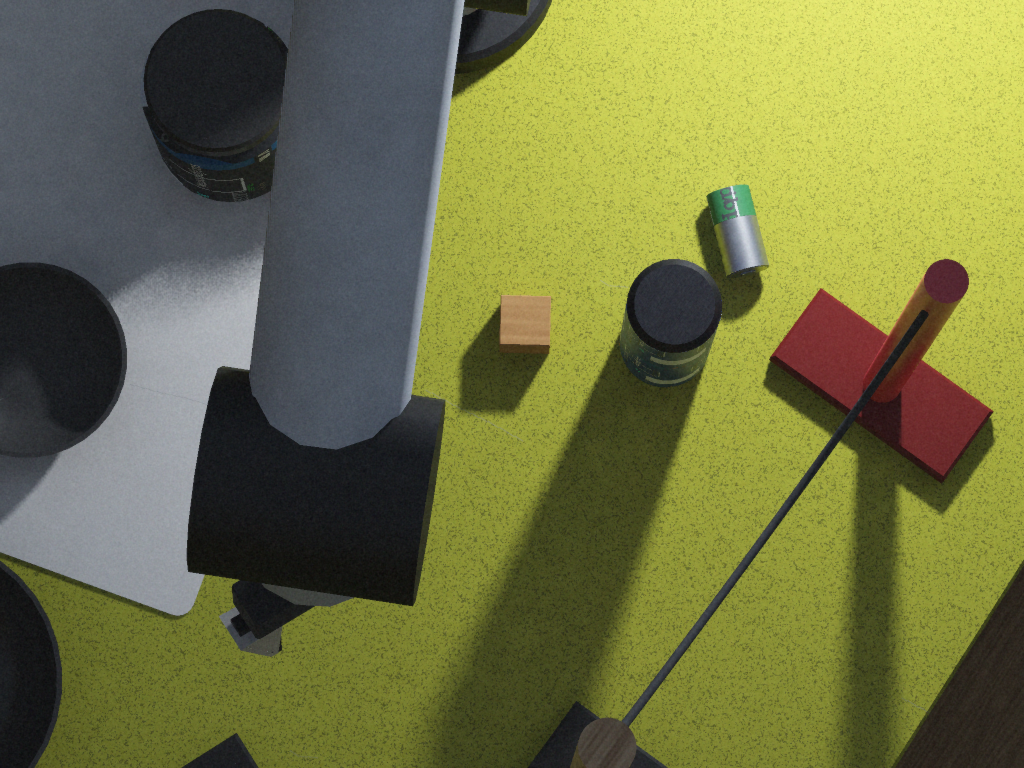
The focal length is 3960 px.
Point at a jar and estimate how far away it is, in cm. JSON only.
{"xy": [216, 102], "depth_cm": 221.6}
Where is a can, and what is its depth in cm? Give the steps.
Position in the image: (670, 322)
Edge pixels: (624, 314), (715, 332)
Apparent size = sqrt((715 - 624)^2 + (332 - 314)^2) = 93 px
Actual size ≈ 5.2 cm
Distance = focal length * actual size / apparent size = 3960 * 5.2 / 93 = 221.4 cm
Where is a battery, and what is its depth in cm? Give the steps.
Position in the image: (737, 231)
Edge pixels: (726, 187), (748, 274)
Apparent size = sqrt((748 - 726)^2 + (274 - 187)^2) = 90 px
Actual size ≈ 5.3 cm
Distance = focal length * actual size / apparent size = 3960 * 5.3 / 90 = 233.2 cm
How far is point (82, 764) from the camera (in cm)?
229.0
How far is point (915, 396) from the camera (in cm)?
231.0
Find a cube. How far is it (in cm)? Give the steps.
Position in the image: (525, 324)
Edge pixels: (524, 352), (525, 296)
Apparent size = sqrt((525 - 524)^2 + (352 - 296)^2) = 56 px
Actual size ≈ 3.3 cm
Distance = focal length * actual size / apparent size = 3960 * 3.3 / 56 = 233.4 cm
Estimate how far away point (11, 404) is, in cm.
231.6
